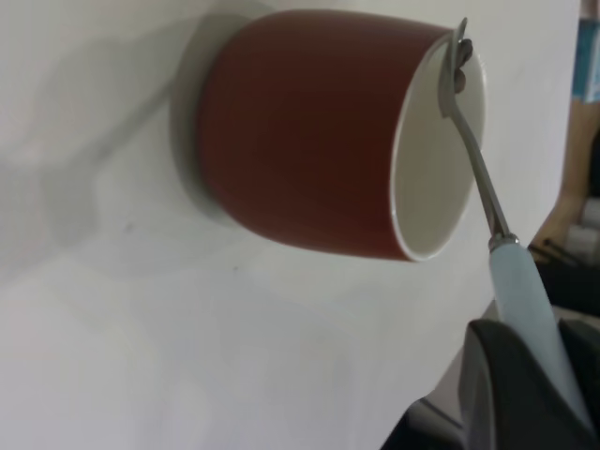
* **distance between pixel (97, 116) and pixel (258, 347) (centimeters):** 14.7
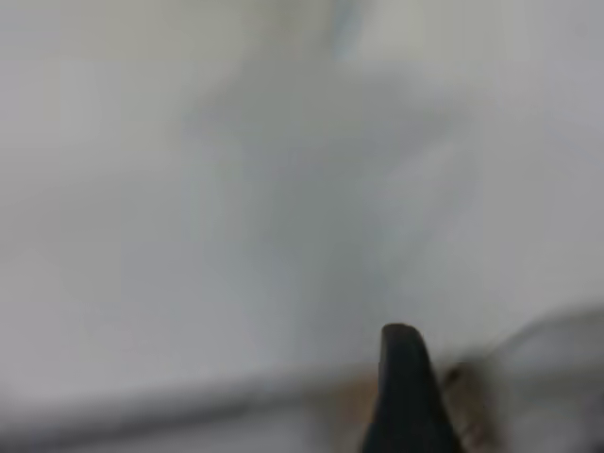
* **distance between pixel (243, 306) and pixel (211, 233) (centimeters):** 6.0
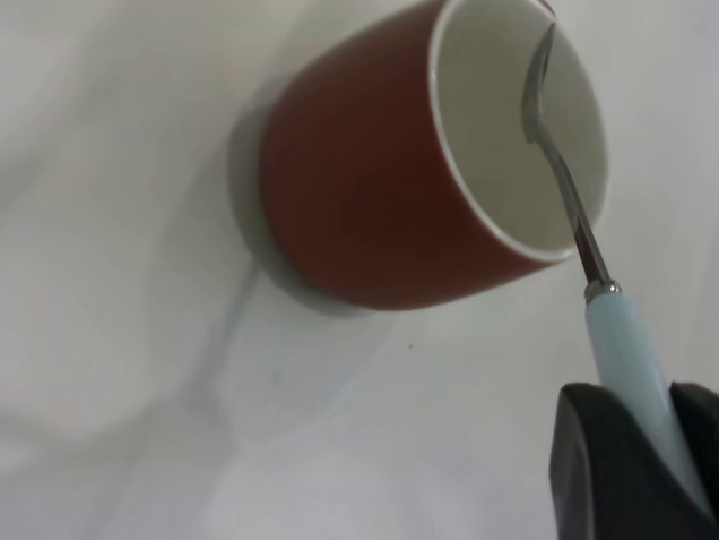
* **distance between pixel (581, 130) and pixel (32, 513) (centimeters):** 20.5
